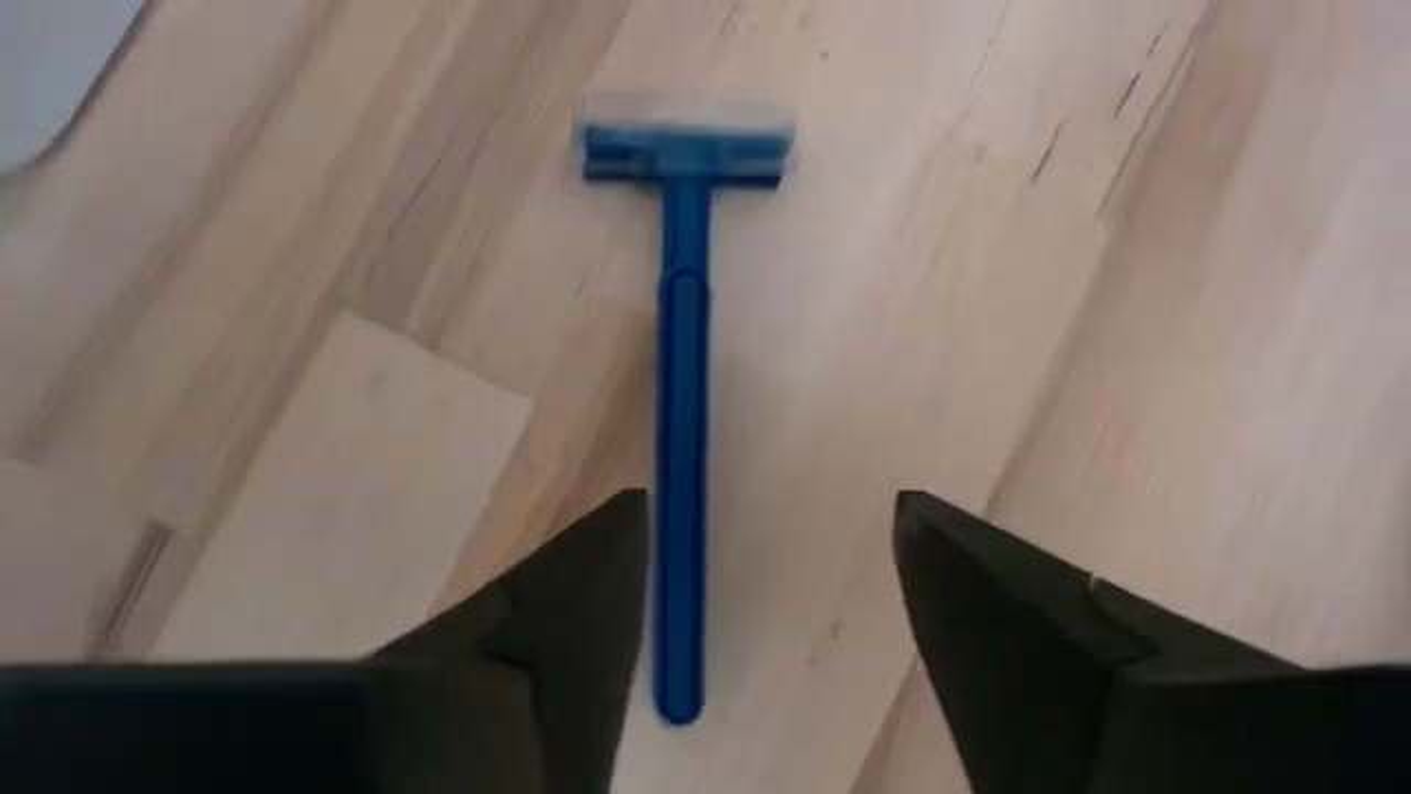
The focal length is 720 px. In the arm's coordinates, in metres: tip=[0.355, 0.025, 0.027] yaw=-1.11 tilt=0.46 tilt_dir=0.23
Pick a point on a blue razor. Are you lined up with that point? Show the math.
Blue razor: pixel (677, 378)
Spot straight below the gripper: (743, 514)
Gap right in the picture ≈ -0.014 m
Gap up in the picture ≈ 0.026 m
Picture right, in the arm's axes = (cos(yaw), sin(yaw)) = (cos(-1.11), sin(-1.11)) = (0.445, -0.896)
Picture up, in the arm's axes = (-sin(yaw), cos(yaw)) = (0.896, 0.445)
Move = gap right * picture right + gap up * picture up = -0.014 * (0.445, -0.896) + 0.026 * (0.896, 0.445) = (0.017, 0.024) m
New position = tip + move = (0.355, 0.025) + (0.017, 0.024) = (0.372, 0.049) m
Length of the move = sqrt(0.017^2 + 0.024^2) = 0.029 m
Lined up (within 0.02 m)? 0.029 >= 0.02, so no
